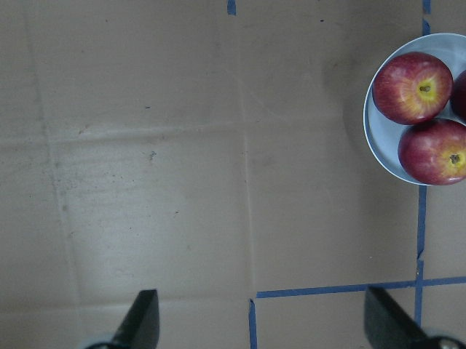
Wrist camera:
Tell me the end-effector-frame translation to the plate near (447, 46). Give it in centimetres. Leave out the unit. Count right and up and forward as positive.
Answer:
(+24.1, +18.6, +26.5)
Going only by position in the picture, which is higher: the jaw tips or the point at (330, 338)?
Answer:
the jaw tips
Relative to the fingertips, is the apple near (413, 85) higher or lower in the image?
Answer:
higher
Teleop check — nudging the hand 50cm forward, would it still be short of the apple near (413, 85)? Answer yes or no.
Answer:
no
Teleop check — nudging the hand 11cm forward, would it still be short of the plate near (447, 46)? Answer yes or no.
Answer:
yes
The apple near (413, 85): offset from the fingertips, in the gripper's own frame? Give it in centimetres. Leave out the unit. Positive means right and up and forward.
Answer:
(+17.3, +13.1, +20.8)
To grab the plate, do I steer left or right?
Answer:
right
